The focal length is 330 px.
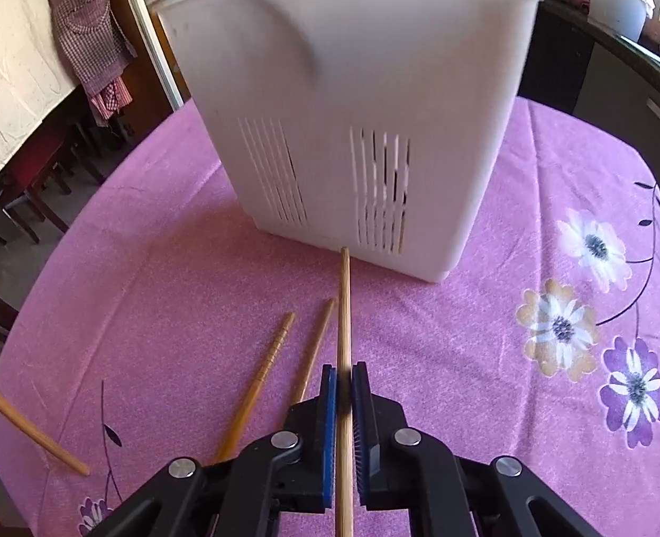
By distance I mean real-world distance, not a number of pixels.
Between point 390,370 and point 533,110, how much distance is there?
0.334 m

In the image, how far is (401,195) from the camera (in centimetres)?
13.4

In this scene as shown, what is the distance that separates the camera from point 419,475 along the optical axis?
6.3cm

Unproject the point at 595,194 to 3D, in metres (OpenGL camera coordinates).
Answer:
(0.233, 0.073, -0.212)

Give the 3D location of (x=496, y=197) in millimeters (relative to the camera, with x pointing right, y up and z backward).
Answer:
(123, 55, -216)

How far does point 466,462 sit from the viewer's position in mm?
69

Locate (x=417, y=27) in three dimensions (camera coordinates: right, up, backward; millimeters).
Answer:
(23, 68, -70)

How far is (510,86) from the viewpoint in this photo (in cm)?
7.6

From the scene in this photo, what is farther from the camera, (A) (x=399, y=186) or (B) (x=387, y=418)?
(A) (x=399, y=186)

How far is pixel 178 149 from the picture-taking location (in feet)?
0.992

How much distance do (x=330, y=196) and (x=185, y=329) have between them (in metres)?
0.119

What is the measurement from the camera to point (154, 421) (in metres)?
0.155

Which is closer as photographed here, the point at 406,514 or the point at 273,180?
the point at 406,514

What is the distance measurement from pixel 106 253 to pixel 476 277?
0.287 metres

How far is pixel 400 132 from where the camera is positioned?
10.7 centimetres

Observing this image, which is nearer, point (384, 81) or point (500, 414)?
point (384, 81)

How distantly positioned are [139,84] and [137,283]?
1242mm

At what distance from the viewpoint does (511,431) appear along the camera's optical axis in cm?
13.2

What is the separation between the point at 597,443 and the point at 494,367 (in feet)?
0.275

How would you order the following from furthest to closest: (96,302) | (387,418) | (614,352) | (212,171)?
(212,171) > (96,302) > (614,352) > (387,418)

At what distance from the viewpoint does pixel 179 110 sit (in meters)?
0.362

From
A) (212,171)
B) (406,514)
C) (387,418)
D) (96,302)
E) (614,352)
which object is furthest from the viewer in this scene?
(212,171)

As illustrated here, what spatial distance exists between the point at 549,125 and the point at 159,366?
41.4 cm
